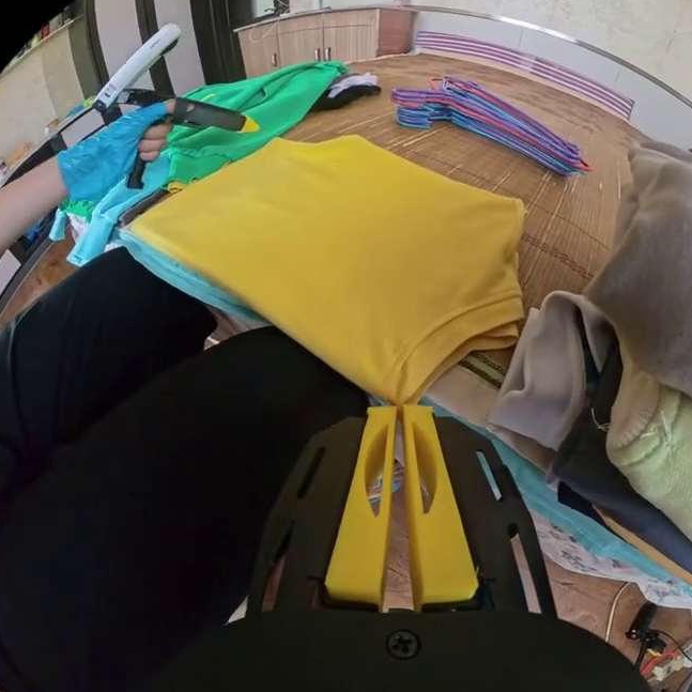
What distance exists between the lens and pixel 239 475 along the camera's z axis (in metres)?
0.164

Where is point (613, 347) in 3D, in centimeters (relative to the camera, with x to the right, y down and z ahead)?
(16.8, -0.9, 14.3)

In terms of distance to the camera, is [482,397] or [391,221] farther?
[391,221]

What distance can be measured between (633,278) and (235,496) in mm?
200

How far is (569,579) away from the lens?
16.93 inches

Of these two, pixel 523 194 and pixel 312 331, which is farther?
pixel 523 194

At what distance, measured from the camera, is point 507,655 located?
1.06 inches

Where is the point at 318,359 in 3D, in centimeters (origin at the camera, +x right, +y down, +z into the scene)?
(-1.9, 0.9, 20.7)

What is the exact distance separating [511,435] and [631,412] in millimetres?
117

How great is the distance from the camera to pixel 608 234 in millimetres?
292

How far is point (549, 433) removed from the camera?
0.154m

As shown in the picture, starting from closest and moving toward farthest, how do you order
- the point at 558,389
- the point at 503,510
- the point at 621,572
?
the point at 503,510, the point at 558,389, the point at 621,572

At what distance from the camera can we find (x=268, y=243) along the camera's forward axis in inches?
10.11

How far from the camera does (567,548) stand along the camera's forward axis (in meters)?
0.248

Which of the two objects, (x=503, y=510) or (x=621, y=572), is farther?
(x=621, y=572)

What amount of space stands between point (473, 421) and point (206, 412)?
0.173 m

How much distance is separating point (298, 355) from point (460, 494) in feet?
0.510

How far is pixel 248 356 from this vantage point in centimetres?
20.8

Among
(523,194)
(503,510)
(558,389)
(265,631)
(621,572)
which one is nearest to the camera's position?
(265,631)

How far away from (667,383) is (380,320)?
0.172 metres

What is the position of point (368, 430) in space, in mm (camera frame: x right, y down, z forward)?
(7, 29, 100)

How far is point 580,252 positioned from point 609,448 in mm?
298

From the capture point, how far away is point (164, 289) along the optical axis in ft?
1.138
